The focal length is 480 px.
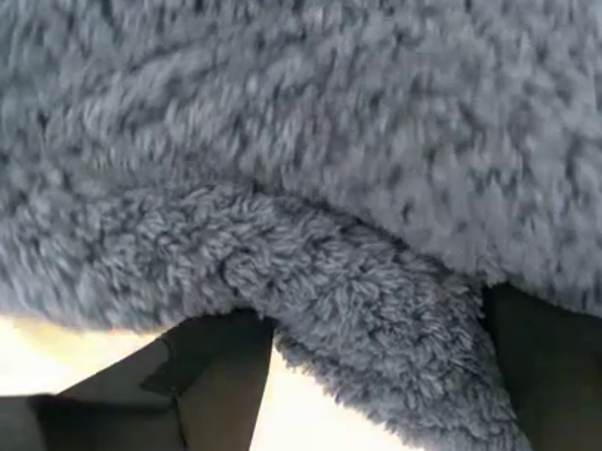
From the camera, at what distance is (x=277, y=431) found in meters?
0.114

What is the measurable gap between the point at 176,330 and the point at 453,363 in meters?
0.053

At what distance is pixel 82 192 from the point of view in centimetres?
10.0

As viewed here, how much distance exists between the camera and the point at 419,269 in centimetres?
9.4

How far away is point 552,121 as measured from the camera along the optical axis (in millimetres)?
87

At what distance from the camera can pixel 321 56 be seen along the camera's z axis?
0.090 metres

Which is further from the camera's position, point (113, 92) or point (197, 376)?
point (113, 92)

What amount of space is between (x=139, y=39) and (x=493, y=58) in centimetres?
6.9

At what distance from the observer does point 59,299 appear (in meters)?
0.102

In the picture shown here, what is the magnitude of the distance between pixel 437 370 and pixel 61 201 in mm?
83

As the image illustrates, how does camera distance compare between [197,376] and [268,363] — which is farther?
[268,363]

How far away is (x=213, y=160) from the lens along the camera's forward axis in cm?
9.6

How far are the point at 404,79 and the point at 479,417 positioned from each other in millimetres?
68

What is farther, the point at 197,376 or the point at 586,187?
the point at 586,187

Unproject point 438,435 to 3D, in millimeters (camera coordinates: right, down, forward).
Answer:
(28, 43, 96)

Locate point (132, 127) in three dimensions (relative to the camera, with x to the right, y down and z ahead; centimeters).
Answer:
(-3.3, -1.9, 9.7)

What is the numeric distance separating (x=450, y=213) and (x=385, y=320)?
2.5 centimetres

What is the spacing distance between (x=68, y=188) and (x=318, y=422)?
0.074m

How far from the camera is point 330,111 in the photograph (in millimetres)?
91

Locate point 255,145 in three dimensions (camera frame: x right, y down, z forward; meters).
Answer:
(-0.009, -0.015, 0.094)

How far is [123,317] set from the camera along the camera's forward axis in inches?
3.95
